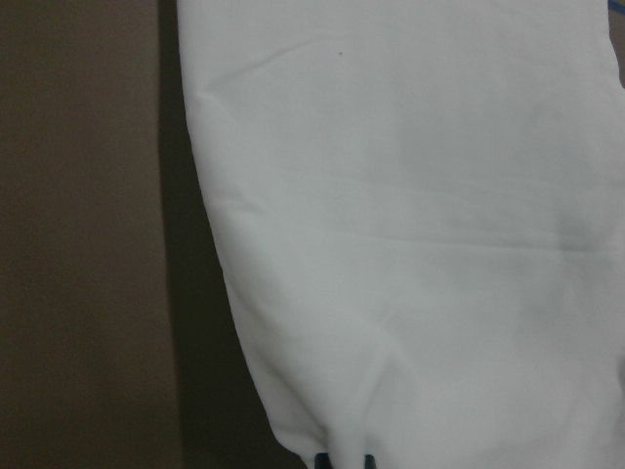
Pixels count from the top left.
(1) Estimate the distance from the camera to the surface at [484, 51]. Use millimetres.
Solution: 276
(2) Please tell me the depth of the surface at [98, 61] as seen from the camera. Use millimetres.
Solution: 168
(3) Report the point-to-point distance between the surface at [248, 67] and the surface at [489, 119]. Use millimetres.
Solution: 148
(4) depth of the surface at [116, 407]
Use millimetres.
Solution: 149
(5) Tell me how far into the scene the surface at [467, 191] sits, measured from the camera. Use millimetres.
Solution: 244
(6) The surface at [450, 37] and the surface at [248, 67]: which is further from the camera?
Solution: surface at [450, 37]
